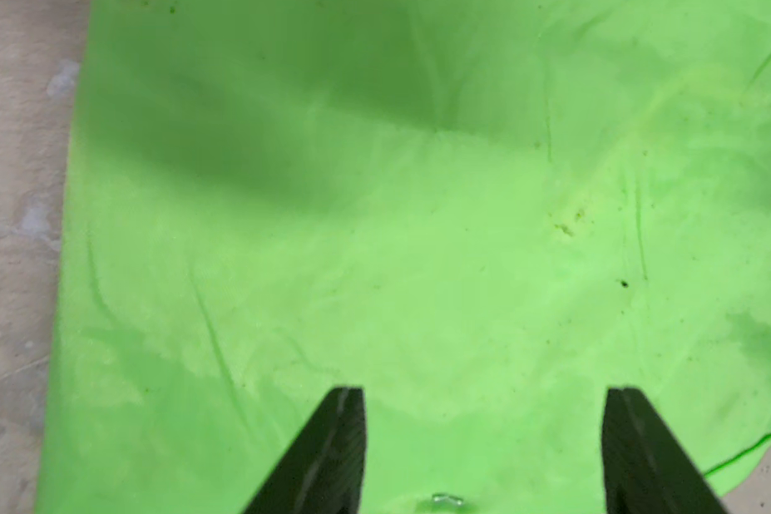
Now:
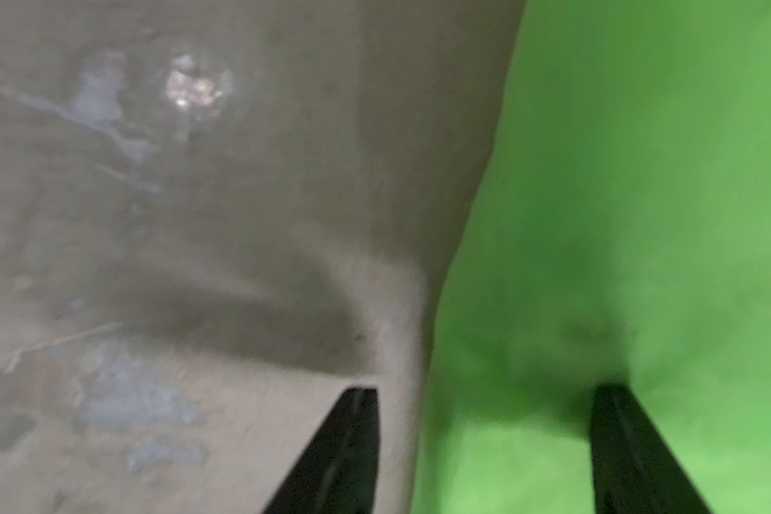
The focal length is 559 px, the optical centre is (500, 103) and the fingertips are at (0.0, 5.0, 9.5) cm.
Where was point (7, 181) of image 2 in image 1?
out of view
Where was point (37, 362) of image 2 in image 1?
[5, 386]
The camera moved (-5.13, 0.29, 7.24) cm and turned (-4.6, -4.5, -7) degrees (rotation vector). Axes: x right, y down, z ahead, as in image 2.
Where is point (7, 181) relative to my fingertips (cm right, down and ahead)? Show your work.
Same point in image 1: out of view, so can't triangulate
Depth by eye ≈ 8.0 cm
Right of the camera = (x - centre x) * depth / focal length = (7 - 500) * 8.0 / 559 = -7.1 cm
Down from the camera = (y - centre y) * depth / focal length = (181 - 103) * 8.0 / 559 = 1.1 cm
From the fingertips = (right, down, depth) - fingertips = (-7.1, 1.1, 8.0) - (0.0, 5.0, 9.5) = (-7.1, -3.9, -1.5) cm
Between the fingers? no
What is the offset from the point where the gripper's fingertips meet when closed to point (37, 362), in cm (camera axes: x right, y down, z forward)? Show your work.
Same point in image 1: (5, 386)
Lens distortion: small, but non-square pixels can throw off triangulation
Depth by eye ≈ 9.2 cm
Right of the camera ≈ -7.6 cm
Down from the camera ≈ 4.0 cm
From the fingertips = (right, down, depth) - fingertips = (-7.6, 4.0, 9.2) - (0.0, 5.0, 9.5) = (-7.6, -1.0, -0.3) cm
Between the fingers? no
